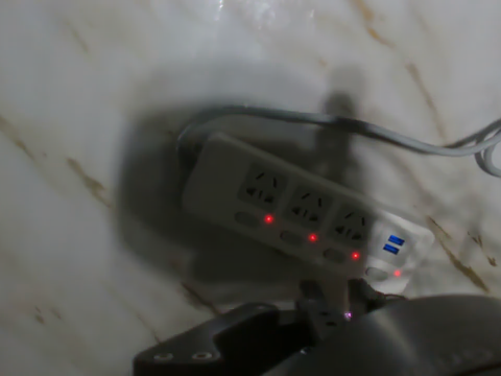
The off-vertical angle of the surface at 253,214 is 87°.
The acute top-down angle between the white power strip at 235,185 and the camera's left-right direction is 24°.
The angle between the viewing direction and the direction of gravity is 17°.
